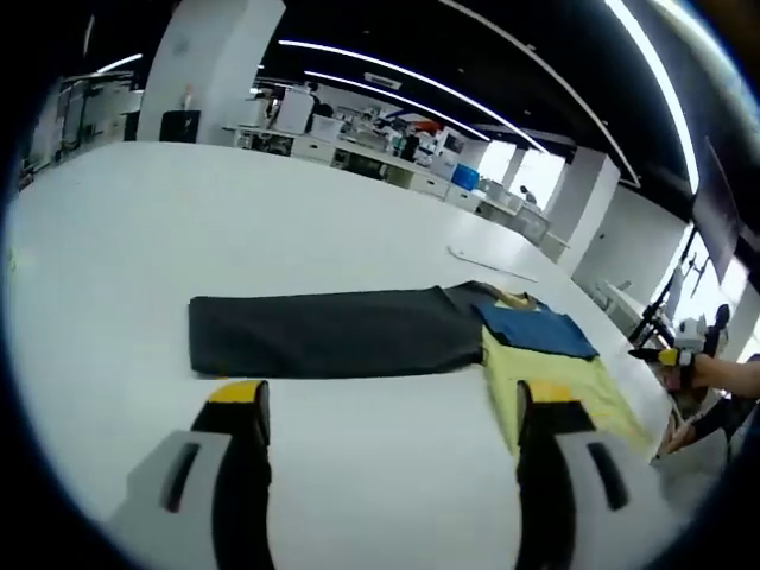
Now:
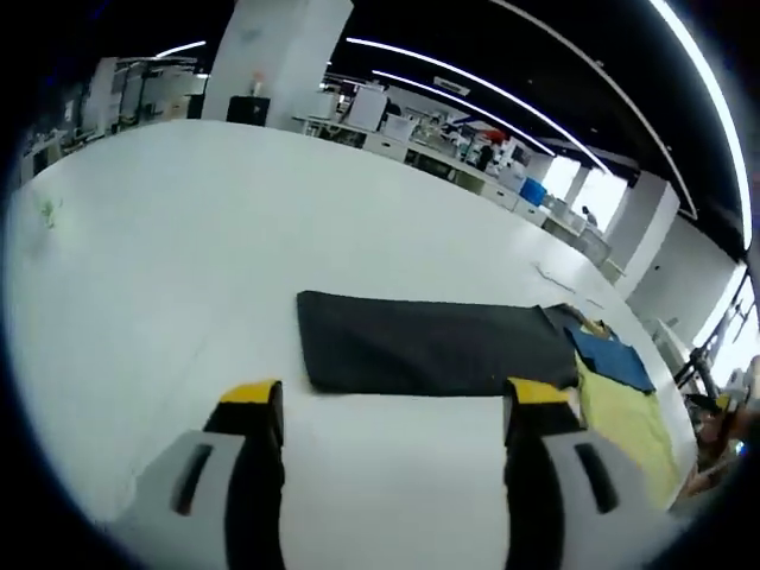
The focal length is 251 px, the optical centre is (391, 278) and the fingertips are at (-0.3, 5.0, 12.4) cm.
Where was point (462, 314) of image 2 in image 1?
[353, 302]
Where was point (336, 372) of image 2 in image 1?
[217, 364]
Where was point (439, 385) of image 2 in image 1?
[328, 369]
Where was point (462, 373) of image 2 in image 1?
[351, 357]
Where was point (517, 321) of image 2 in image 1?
[411, 303]
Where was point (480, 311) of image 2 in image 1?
[371, 298]
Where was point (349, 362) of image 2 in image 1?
[235, 356]
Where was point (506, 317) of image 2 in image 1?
[399, 301]
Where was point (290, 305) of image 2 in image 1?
[184, 311]
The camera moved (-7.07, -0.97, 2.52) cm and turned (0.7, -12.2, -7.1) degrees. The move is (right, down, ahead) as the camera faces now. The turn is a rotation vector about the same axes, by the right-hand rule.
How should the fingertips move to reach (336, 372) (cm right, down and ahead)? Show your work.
Match in image 1: (217, 364)
Lens distortion: too large to triangulate
Depth ~ 15.4 cm
Right of the camera ~ -3.6 cm
Down from the camera ~ 6.2 cm
Offset = (right, down, depth) - fingertips = (-3.6, 6.2, 15.4) - (-0.3, 5.0, 12.4) = (-3.3, 1.2, 3.0) cm
Would the fingertips close on that exact spot? no
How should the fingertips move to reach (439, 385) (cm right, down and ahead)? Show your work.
Match in image 1: (328, 369)
Lens distortion: too large to triangulate
Depth ~ 17.3 cm
Right of the camera ~ 3.6 cm
Down from the camera ~ 8.0 cm
Offset = (right, down, depth) - fingertips = (3.6, 8.0, 17.3) - (-0.3, 5.0, 12.4) = (3.9, 3.0, 4.9) cm
Would the fingertips close on that exact spot? no
